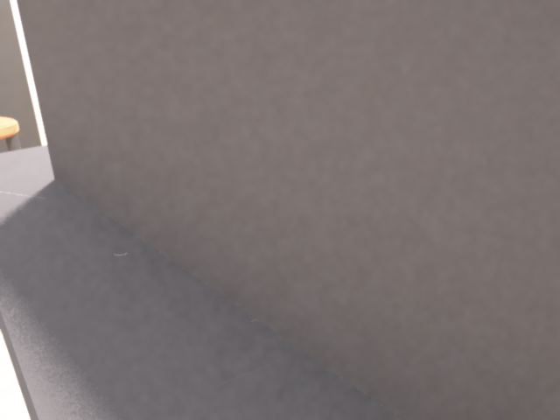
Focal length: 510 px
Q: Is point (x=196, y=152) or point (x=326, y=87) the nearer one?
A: point (x=326, y=87)
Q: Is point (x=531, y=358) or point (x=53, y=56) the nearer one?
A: point (x=531, y=358)
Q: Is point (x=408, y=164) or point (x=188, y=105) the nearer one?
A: point (x=408, y=164)
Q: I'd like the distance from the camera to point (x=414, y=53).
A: around 13.1cm
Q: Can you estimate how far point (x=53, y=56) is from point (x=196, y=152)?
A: around 15.7cm
